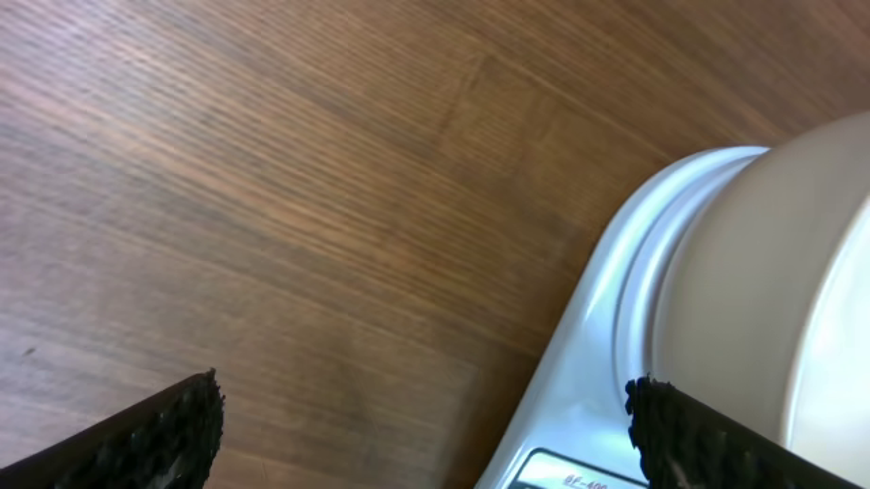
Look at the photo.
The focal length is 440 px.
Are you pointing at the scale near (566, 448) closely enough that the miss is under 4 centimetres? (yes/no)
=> no
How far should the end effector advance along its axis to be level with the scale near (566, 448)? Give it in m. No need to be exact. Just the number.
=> 0.05
